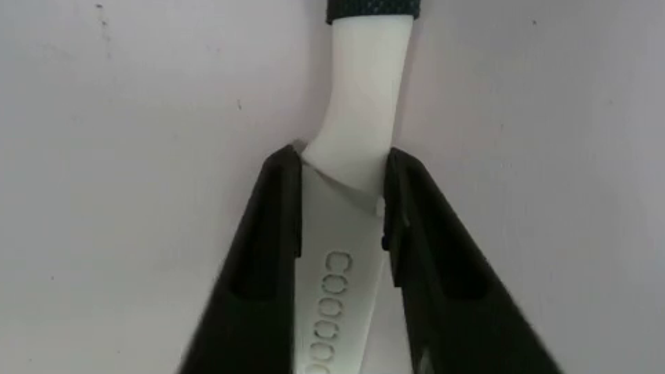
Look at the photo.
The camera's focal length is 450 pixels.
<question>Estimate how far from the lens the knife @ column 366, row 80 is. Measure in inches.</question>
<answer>about 4.2 inches</answer>
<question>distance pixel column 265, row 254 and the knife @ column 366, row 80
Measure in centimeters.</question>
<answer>about 4.8 centimeters</answer>
